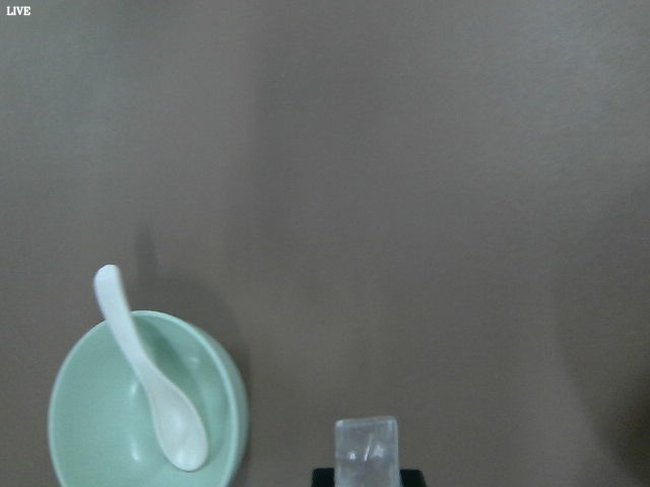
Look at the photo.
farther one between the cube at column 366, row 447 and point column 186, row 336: point column 186, row 336
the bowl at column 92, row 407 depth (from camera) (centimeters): 31.6
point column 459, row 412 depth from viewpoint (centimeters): 28.4
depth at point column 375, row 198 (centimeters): 32.1
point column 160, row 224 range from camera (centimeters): 36.5
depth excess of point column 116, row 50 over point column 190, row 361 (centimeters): 8.5
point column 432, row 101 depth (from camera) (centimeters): 32.0
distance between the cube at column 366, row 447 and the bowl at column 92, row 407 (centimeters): 24.6
